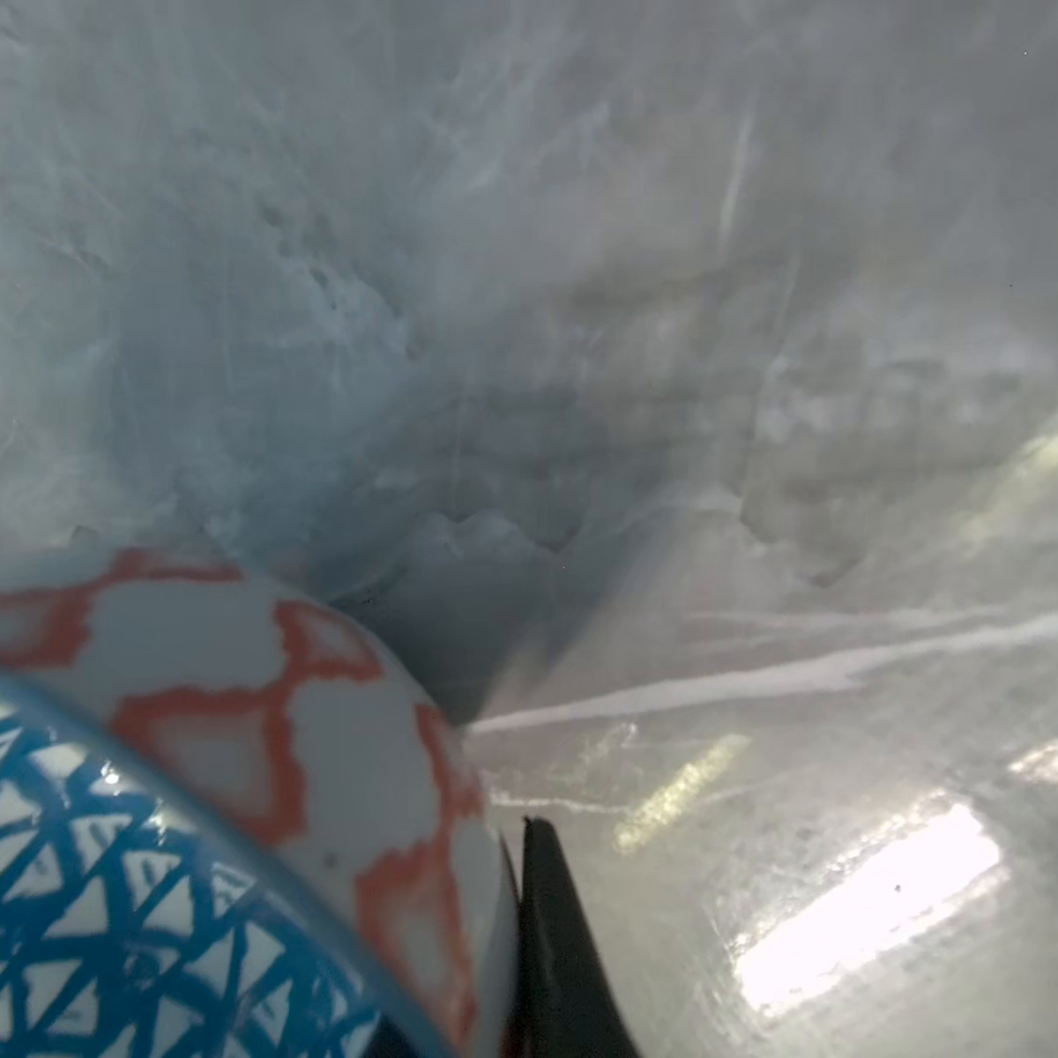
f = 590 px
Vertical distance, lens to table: 9.2 cm
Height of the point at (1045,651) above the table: 0.0 cm
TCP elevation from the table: 2.6 cm
